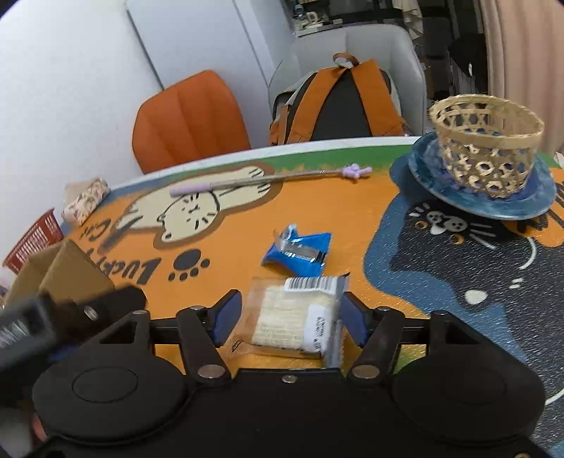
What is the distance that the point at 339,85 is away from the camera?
56.5 centimetres

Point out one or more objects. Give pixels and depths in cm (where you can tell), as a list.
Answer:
- purple-handled telescopic stick [247, 181]: 35.1 cm
- backpack [338, 102]: 55.9 cm
- clear-wrapped pale cake [293, 315]
- blue plate [511, 204]: 15.6 cm
- woven basket [485, 141]: 14.4 cm
- blue snack packet [298, 248]: 20.2 cm

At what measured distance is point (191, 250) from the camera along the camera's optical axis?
288mm

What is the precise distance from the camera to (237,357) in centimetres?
15.8

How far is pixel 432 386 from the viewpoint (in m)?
0.046

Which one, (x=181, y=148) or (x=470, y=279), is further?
(x=181, y=148)

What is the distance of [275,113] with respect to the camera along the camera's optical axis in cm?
71.6

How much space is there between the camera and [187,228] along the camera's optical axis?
1.061 feet

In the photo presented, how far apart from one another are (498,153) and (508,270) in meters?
0.092

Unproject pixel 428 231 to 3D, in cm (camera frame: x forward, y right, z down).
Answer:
(20.7, 12.1, -0.1)

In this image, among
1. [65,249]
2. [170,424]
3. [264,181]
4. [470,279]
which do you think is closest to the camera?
[170,424]

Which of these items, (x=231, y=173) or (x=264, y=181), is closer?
(x=264, y=181)

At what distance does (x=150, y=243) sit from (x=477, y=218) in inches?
15.32

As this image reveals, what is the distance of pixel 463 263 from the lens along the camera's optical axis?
17.3cm

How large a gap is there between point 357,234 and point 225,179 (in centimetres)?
23.6

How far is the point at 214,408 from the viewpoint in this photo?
44 millimetres

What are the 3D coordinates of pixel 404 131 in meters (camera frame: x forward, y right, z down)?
(0.508, 0.252, -0.222)

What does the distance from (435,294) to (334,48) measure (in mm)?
733
